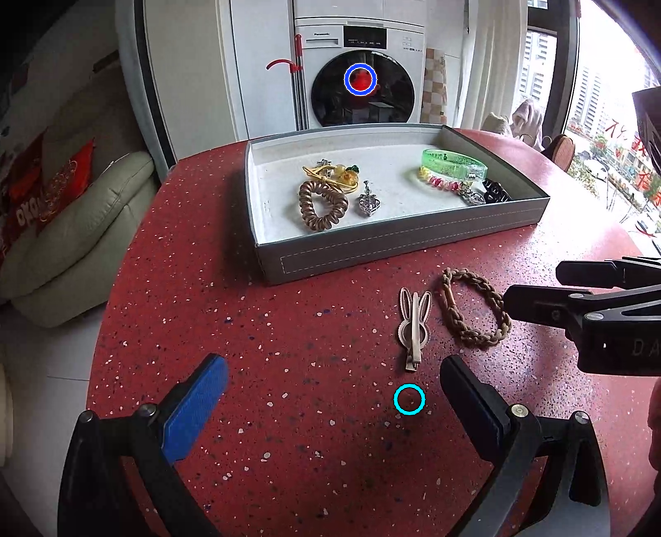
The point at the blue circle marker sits 86 centimeters from the camera.
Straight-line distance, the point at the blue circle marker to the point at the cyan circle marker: 121 centimeters.
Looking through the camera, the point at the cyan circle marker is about 12 centimeters away.
